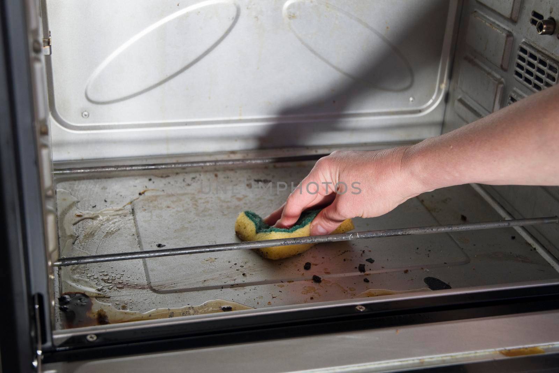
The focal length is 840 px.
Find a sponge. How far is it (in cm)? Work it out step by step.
Position in the image: (267, 232)
Endpoints: (236, 233), (353, 227)
Size in the image = √((353 − 236)² + (233 − 227)²) = 117 px
True size ≈ 12.0 cm
Depth = focal length × true size / size in the image = 840 × 12.0 / 117 = 86.2 cm
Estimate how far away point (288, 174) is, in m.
1.017
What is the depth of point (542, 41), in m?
0.847
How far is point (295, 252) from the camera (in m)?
0.858
